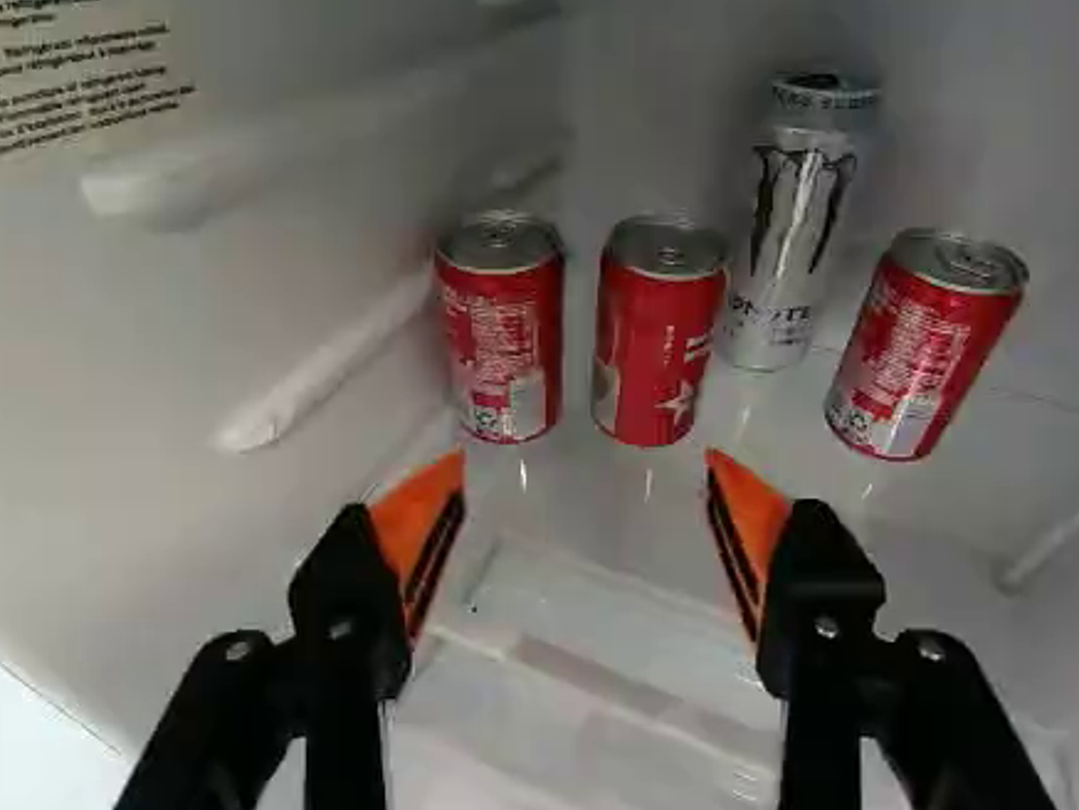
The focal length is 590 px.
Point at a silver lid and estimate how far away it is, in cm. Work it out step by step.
Location: (667, 248)
Endpoints: (606, 246), (724, 246)
Size in pixels = 724 − 606 = 118 px
Physical size ≈ 5.2 cm
Distance from the camera = focal length × physical size ÷ size in pixels = 590 × 5.2 ÷ 118 = 26.0 cm
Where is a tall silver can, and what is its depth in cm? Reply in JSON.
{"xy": [811, 149], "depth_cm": 26.7}
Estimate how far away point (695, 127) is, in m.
0.346
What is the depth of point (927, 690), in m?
0.109
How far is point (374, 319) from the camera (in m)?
0.249
